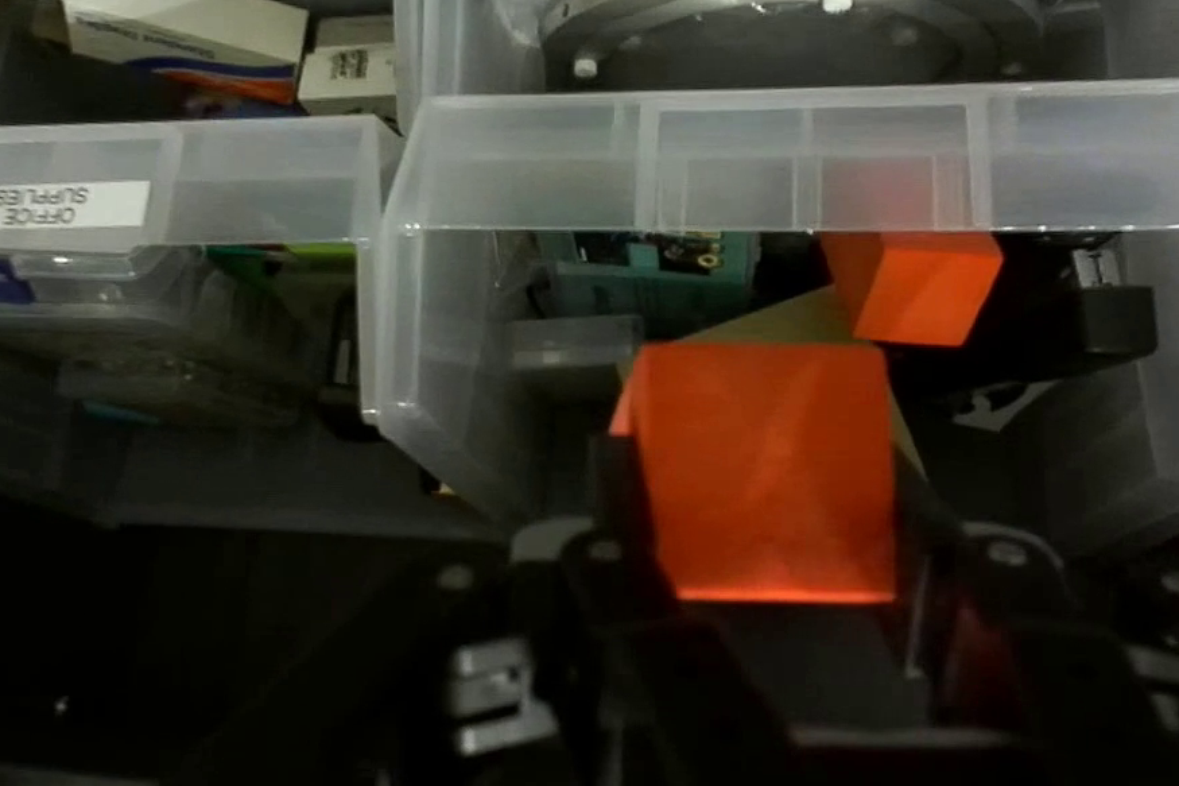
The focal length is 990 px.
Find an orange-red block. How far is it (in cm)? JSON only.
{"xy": [912, 277], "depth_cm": 30.4}
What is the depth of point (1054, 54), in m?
0.411
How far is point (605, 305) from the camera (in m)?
0.446
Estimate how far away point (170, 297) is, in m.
0.424
